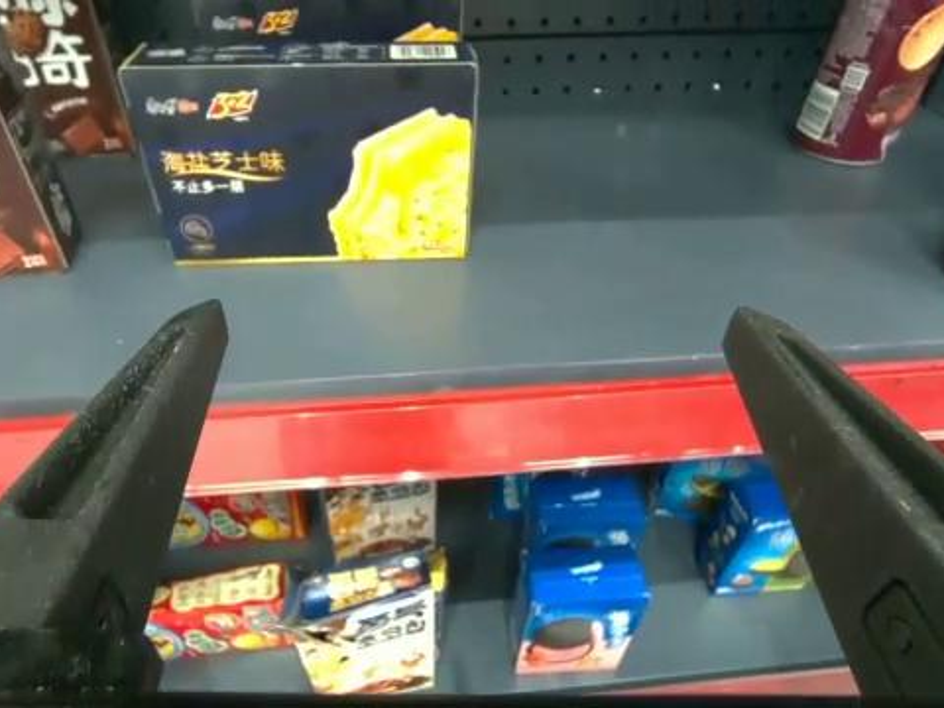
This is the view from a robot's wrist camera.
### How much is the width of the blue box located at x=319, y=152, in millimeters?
That'd be about 102 mm.

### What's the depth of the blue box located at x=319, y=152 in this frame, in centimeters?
About 30.8 cm.

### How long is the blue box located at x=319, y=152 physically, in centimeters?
That's around 15.4 cm.

